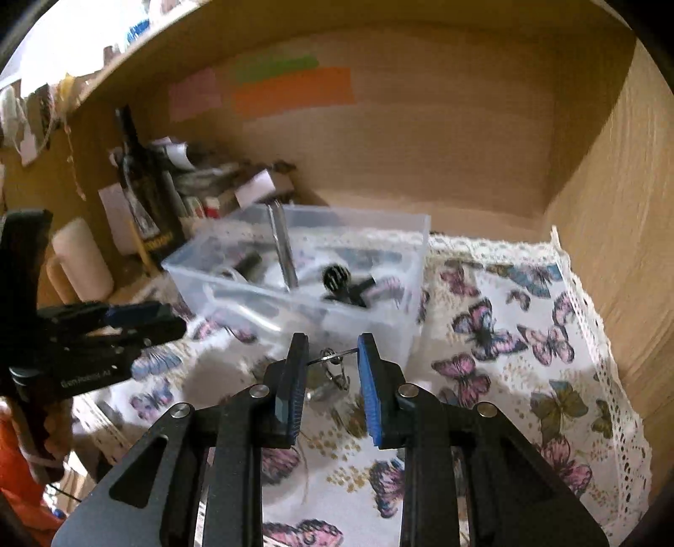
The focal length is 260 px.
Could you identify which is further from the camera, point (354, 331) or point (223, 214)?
point (223, 214)

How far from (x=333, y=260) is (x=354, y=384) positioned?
7.17 inches

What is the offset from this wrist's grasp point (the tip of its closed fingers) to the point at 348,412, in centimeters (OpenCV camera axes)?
(1.2, 6.5, 5.0)

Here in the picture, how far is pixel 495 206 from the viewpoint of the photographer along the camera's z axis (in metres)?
0.34

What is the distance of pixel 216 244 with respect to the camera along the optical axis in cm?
31.7

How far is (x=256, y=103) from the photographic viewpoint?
1.149 ft

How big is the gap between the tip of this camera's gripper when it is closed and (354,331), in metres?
0.06

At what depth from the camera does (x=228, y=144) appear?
0.41 m

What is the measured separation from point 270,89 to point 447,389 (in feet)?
1.52

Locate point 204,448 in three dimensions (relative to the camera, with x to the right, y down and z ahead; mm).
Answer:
(-40, 53, 62)

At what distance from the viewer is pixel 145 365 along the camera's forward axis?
0.22 metres

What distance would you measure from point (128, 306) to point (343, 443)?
205mm

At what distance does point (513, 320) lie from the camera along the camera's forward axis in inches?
8.78

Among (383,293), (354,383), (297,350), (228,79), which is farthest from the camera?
(228,79)

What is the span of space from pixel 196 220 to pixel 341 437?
0.38m

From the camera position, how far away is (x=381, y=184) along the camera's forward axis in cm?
38.7

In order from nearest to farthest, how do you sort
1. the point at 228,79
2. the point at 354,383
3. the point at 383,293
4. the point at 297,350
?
1. the point at 297,350
2. the point at 354,383
3. the point at 383,293
4. the point at 228,79

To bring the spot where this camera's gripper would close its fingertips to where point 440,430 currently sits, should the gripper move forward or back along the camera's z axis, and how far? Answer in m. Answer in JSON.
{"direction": "back", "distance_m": 0.072}

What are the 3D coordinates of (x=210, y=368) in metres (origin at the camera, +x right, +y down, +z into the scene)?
(-0.114, 0.085, 0.219)

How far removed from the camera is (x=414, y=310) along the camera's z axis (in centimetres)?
16.1

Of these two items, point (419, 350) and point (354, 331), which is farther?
point (419, 350)

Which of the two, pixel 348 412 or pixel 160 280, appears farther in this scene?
pixel 160 280

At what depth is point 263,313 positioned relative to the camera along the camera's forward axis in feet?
0.70

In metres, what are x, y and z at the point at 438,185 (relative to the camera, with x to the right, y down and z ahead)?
(0.165, -0.144, 0.358)

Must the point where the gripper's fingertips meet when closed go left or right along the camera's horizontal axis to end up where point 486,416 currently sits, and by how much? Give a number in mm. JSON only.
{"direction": "right", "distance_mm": 46}

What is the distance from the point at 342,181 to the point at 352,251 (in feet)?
0.43

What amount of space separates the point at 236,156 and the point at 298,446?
1.513 feet
